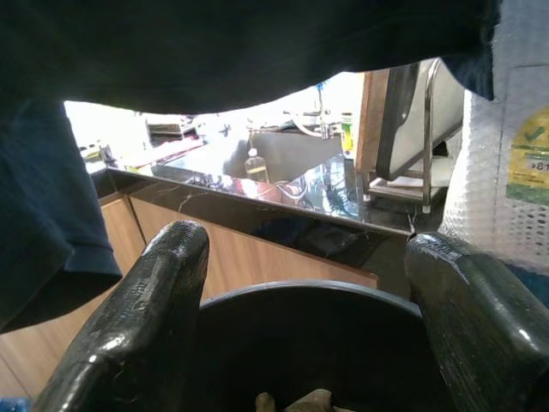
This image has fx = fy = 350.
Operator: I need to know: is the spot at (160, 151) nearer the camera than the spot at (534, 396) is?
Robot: No.
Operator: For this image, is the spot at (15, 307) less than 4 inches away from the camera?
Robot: No.
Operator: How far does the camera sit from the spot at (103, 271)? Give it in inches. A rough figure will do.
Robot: About 11 inches.
